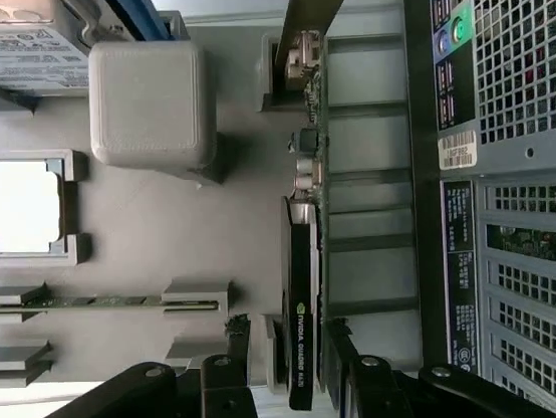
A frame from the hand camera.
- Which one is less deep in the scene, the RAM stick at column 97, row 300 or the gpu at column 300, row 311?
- The gpu, I think.
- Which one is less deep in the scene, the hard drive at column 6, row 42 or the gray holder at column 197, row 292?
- The hard drive, I think.
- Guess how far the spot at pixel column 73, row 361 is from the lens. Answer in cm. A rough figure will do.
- 23 cm from the camera.
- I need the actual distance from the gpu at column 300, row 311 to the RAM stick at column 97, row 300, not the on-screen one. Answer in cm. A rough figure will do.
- It's about 13 cm.
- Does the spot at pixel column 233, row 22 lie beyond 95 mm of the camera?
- yes
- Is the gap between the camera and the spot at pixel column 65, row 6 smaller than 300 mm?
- yes
